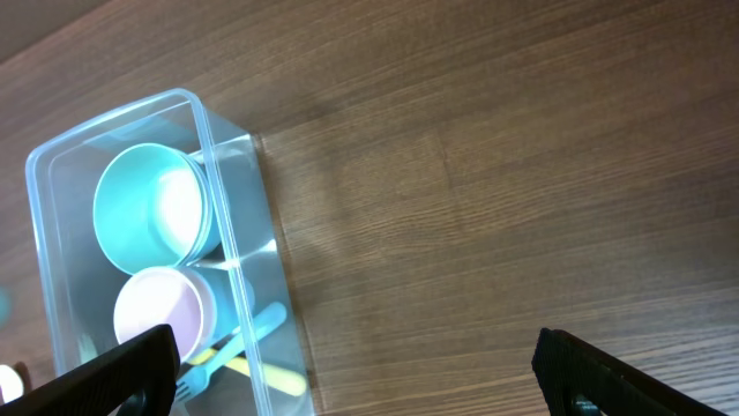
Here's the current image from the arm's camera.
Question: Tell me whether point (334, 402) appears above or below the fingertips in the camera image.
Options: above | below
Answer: below

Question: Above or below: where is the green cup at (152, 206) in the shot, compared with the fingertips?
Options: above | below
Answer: above

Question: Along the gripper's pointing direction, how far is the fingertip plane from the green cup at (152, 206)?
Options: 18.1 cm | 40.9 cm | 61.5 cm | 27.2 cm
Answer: 27.2 cm

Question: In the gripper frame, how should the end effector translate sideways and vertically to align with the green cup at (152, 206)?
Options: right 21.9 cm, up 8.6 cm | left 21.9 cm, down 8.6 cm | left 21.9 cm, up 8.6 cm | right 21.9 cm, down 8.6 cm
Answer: left 21.9 cm, down 8.6 cm

